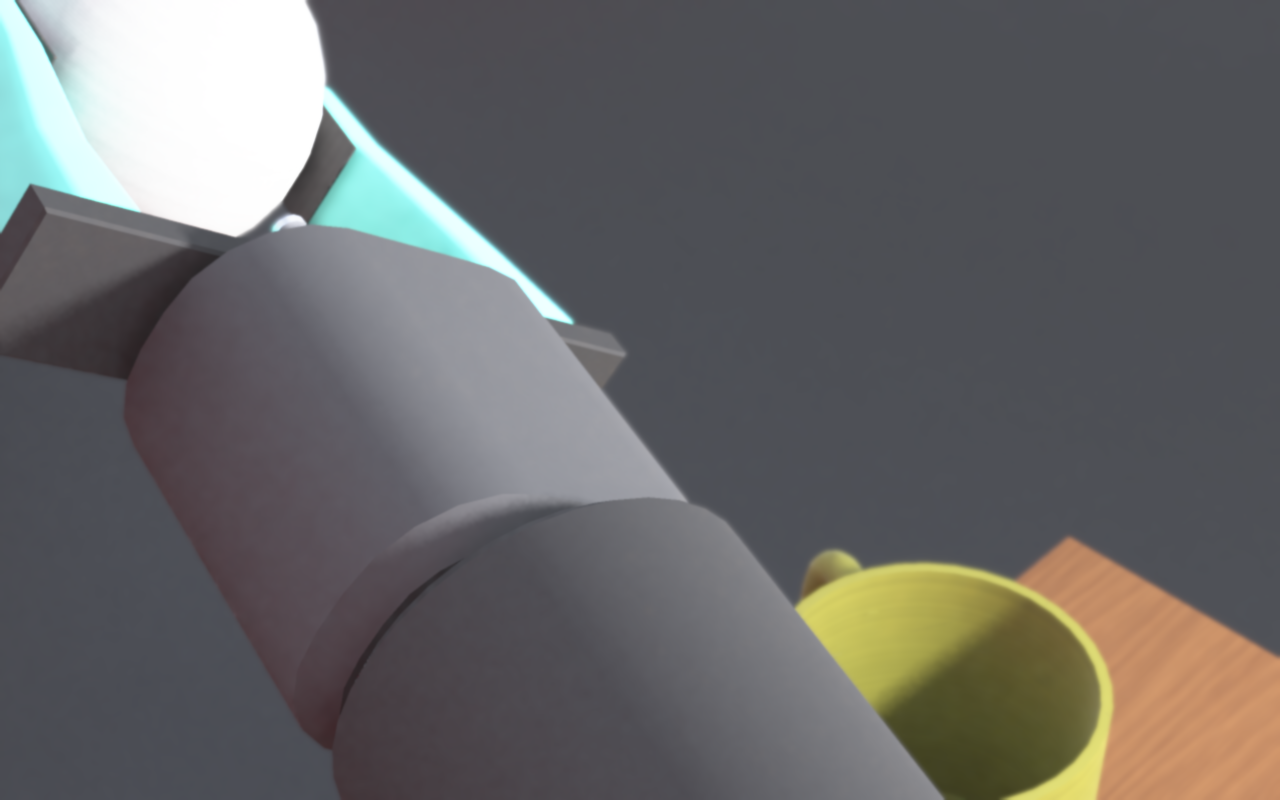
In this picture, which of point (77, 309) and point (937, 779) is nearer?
point (77, 309)

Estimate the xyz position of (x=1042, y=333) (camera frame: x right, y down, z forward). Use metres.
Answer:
(0.303, -0.050, 1.988)

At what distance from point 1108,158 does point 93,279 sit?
189.6 cm

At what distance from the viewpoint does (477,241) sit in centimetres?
41.2

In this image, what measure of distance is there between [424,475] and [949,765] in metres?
0.486

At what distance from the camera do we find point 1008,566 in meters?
1.789

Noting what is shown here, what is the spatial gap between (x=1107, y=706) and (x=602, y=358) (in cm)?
32.7

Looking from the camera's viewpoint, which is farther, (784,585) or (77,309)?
(784,585)

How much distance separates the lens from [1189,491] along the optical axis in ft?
6.077

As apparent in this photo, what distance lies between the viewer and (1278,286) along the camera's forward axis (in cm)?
204.0

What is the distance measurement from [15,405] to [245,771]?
0.406 m

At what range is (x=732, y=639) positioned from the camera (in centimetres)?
30.0

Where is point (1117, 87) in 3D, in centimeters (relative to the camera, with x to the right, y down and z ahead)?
(40.8, -26.7, 225.4)

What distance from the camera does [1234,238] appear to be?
2.087 metres

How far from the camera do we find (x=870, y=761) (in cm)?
29.2

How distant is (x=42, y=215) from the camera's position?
12.94 inches

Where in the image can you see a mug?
[968, 675]

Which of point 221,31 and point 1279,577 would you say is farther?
point 1279,577
